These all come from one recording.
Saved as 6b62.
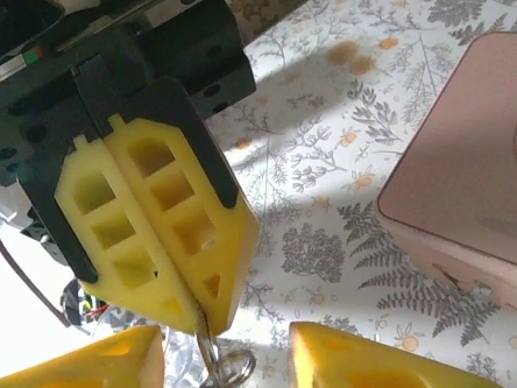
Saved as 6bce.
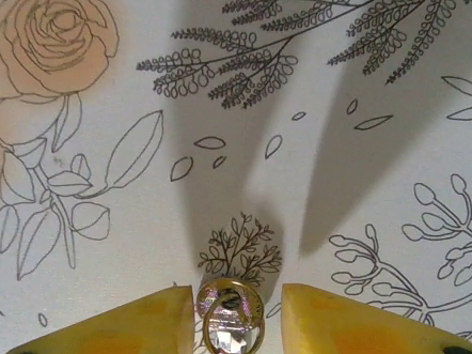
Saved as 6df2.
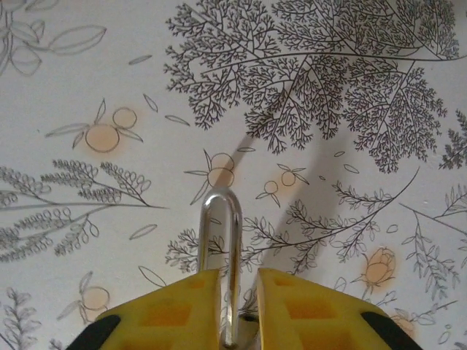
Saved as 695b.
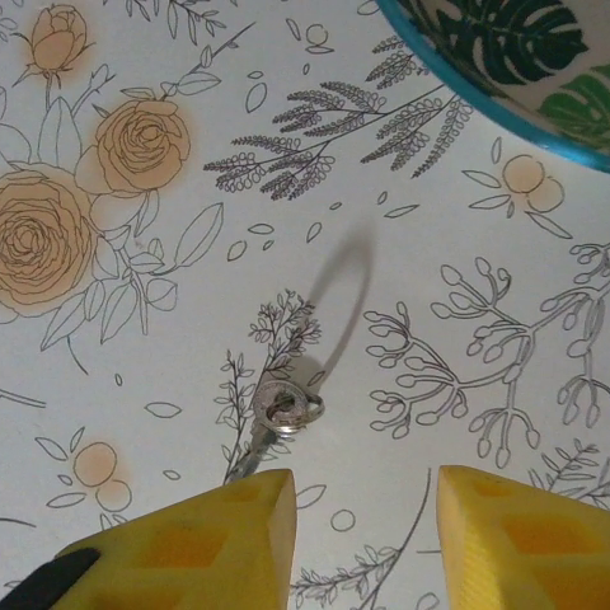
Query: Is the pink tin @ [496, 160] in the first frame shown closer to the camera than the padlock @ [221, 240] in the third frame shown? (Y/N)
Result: N.
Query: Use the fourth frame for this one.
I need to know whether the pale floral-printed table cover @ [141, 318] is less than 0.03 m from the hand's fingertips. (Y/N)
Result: N.
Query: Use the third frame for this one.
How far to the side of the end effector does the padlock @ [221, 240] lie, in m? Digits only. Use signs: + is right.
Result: -0.007
